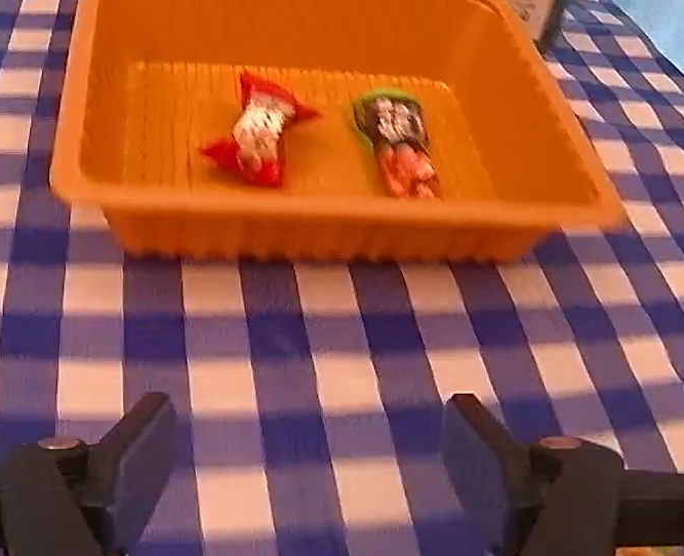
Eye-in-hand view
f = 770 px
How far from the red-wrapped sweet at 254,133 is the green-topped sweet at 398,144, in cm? About 8.3 centimetres.
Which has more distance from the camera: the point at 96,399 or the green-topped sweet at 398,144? The green-topped sweet at 398,144.
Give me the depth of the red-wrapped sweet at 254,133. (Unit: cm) About 39.6 centimetres.
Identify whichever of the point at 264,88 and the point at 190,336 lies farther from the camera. The point at 264,88.
